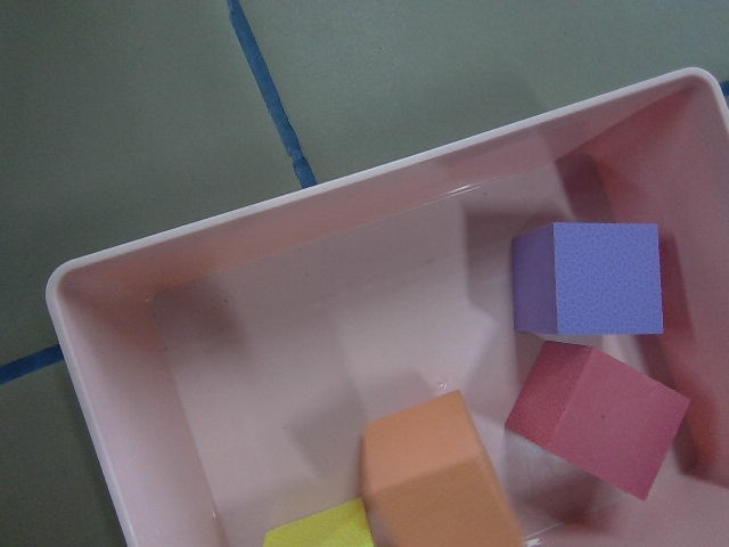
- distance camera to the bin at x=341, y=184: 9 in
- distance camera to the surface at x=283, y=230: 11 in
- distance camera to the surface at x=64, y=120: 13 in
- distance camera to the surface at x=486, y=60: 14 in
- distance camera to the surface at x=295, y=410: 13 in
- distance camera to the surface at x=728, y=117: 10 in
